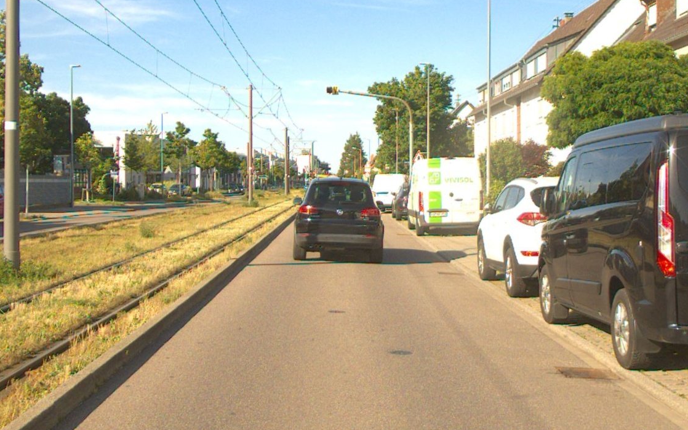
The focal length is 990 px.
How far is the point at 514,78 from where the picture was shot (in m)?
66.9

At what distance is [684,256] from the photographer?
7.75 m

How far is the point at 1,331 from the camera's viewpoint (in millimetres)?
10126

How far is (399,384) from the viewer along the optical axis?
7.89 meters

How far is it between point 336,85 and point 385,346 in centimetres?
3739

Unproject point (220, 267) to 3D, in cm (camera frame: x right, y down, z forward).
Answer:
(-221, 90, 1777)

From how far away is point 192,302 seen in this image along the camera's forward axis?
480 inches

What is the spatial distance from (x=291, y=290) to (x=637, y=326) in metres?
6.93

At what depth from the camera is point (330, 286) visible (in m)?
15.2

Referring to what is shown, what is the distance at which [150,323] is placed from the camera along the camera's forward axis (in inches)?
419

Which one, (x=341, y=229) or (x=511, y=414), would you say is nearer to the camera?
(x=511, y=414)

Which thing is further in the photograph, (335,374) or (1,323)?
(1,323)

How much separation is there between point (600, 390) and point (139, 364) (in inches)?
149

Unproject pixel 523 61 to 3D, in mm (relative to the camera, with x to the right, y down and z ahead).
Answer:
(11850, -9630, 65171)

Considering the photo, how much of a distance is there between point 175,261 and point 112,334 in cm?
872

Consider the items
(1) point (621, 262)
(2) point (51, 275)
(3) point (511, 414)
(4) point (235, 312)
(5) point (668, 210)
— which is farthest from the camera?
(2) point (51, 275)

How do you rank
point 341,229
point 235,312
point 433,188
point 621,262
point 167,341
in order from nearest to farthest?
point 621,262, point 167,341, point 235,312, point 341,229, point 433,188

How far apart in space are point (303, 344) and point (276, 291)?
476cm

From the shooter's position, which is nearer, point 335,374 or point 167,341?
point 335,374

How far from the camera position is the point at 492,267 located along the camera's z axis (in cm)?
1681

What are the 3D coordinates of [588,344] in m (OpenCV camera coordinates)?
(2.43, 1.24, 9.94)

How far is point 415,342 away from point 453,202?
19.7 m

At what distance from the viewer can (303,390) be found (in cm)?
761
